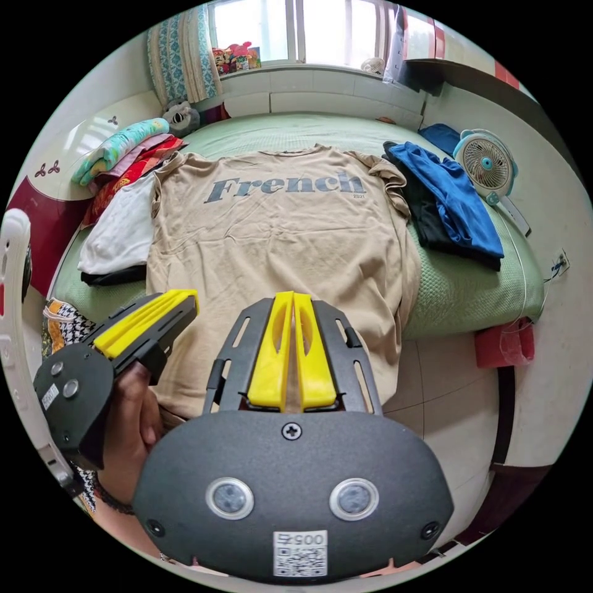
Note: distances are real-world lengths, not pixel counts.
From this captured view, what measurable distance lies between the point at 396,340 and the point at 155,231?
473mm

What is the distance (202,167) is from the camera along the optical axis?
1.115ft

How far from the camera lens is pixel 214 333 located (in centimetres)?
21.2

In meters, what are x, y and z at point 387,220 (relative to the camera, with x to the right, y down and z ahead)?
(0.169, -0.149, 0.284)

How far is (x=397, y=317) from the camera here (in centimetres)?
23.0

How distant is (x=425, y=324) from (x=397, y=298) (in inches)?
3.70

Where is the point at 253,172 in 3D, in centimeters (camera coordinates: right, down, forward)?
(-11.6, -32.4, 36.5)

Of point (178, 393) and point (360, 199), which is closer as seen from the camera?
point (178, 393)

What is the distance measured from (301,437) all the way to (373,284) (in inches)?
9.07

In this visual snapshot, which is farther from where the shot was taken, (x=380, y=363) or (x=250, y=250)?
(x=250, y=250)

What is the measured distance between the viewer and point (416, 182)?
25.9 centimetres

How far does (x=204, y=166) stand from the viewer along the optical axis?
341mm

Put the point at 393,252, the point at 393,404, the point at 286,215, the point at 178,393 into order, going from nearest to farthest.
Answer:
the point at 178,393 < the point at 393,252 < the point at 286,215 < the point at 393,404

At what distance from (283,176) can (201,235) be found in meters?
0.24

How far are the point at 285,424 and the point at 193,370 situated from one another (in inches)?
8.01

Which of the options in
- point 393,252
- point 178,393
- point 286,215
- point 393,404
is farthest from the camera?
point 393,404

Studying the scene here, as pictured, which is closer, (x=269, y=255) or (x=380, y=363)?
(x=380, y=363)

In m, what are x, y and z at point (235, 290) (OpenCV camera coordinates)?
(-0.092, -0.013, 0.238)

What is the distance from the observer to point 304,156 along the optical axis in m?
0.40

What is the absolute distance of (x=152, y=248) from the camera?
25.3cm

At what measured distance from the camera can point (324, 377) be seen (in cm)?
6.7

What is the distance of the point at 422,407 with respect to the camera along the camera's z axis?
532 millimetres

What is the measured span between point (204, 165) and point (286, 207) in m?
0.30
